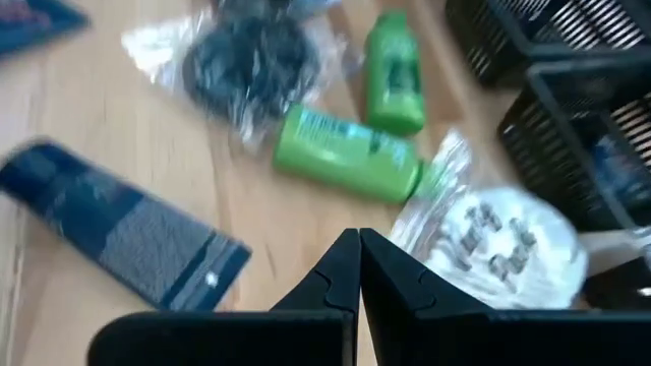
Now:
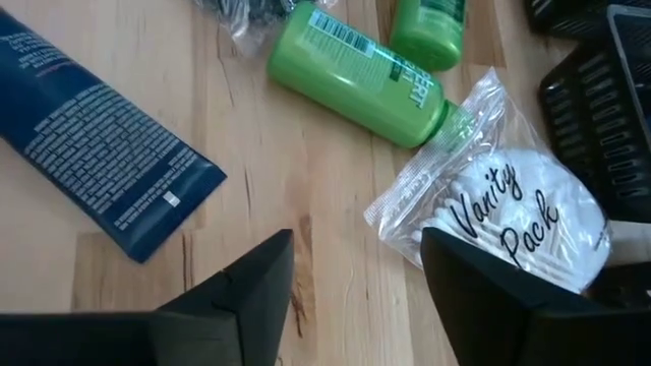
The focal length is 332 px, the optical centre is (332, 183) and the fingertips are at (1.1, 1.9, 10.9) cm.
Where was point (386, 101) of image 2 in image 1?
[371, 171]
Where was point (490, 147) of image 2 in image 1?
[464, 192]
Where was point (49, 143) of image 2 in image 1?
[116, 248]
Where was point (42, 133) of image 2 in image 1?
[111, 241]
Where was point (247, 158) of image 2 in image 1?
[266, 234]
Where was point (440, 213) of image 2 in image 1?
[434, 253]
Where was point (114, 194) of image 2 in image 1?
[167, 281]
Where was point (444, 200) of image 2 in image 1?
[435, 242]
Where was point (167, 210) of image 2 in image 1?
[207, 291]
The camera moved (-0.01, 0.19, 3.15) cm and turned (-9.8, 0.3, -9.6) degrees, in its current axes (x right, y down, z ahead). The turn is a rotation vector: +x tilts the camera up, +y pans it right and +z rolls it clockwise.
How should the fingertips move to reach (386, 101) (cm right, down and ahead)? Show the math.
Match in image 1: (371, 171)
Lens distortion: small
Corrected for the turn = (371, 171) rotated by (9.8, -0.3, 9.6) degrees = (376, 120)
Shift in y = 120 - 101 = 19 px
Pixels from centre = 120 - 183 = -63 px
Depth = (focal length * move down - pixels from centre * move ahead) / shift = (332 * 0.19 - (-63) * 3.15) / 19 = (63.08 - (-198.45)) / 19 = 261.53 / 19 = 13.8 cm
Right of the camera = (x - centre x) * depth / focal length = (386 - 332) * 13.8 / 332 = 2.2 cm
Down from the camera = (y - centre y) * depth / focal length = (101 - 183) * 13.8 / 332 = -3.4 cm
Offset = (right, down, depth) - fingertips = (2.2, -3.4, 13.8) - (1.1, 1.9, 10.9) = (1.1, -5.3, 2.9) cm
Between the fingers? no
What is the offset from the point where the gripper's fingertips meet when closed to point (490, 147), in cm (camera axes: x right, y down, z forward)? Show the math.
Match in image 1: (464, 192)
Lens distortion: small
Corrected for the turn = (464, 192) rotated by (9.8, -0.3, 9.6) degrees = (464, 157)
Shift in x = 464 - 490 = -26 px
Pixels from centre = 464 - 332 = 132 px
Depth = (focal length * move right - pixels from centre * move ahead) / shift = (332 * (-0.01) - 132 * 3.15) / (-26) = (-3.32 - 415.8) / (-26) = -419.12 / (-26) = 16.1 cm
Right of the camera = (x - centre x) * depth / focal length = (490 - 332) * 16.1 / 332 = 7.7 cm
Down from the camera = (y - centre y) * depth / focal length = (147 - 183) * 16.1 / 332 = -1.7 cm
Offset = (right, down, depth) - fingertips = (7.7, -1.7, 16.1) - (1.1, 1.9, 10.9) = (6.6, -3.6, 5.2) cm
Between the fingers? no
